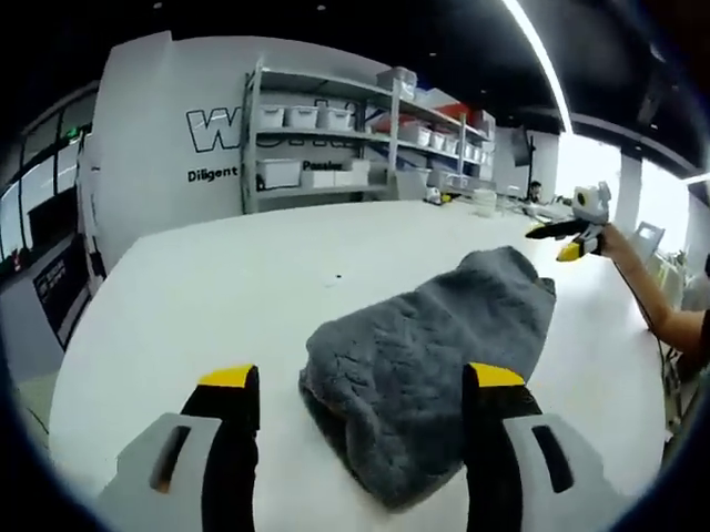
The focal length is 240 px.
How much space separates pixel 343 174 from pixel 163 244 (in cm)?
204.6

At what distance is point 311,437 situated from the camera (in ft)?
0.448

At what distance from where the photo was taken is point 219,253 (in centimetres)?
44.7

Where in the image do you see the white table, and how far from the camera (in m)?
[222, 277], 0.352 m

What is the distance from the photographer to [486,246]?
57.3 centimetres

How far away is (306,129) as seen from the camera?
5.887 feet

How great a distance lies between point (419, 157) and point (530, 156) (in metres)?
2.263

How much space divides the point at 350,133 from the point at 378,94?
714mm

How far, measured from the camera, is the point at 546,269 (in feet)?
1.476

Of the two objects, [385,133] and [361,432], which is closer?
[361,432]

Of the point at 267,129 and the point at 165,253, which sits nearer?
the point at 165,253

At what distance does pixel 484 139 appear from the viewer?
3685 millimetres

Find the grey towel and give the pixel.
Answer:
(437, 360)

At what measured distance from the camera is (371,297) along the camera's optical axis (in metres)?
0.323

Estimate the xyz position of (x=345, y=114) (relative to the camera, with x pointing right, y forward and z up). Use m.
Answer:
(-0.143, 2.015, 1.522)

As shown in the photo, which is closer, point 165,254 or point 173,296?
point 173,296

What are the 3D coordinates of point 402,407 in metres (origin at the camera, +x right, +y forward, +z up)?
(0.030, 0.144, -0.100)

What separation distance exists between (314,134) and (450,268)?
7.400 feet

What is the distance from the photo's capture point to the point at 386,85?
7.533ft
